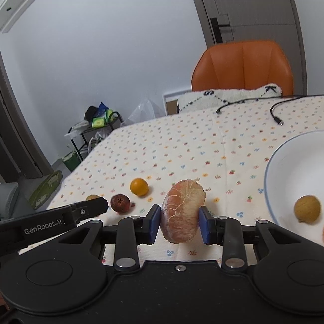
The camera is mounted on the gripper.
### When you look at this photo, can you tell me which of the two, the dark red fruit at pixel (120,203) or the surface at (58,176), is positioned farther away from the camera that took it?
surface at (58,176)

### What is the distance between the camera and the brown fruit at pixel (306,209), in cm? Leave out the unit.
12.3

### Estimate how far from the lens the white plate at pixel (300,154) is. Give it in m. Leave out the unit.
0.180

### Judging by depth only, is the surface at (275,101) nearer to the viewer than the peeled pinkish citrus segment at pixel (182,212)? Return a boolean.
false

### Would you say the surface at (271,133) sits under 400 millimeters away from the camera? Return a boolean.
true

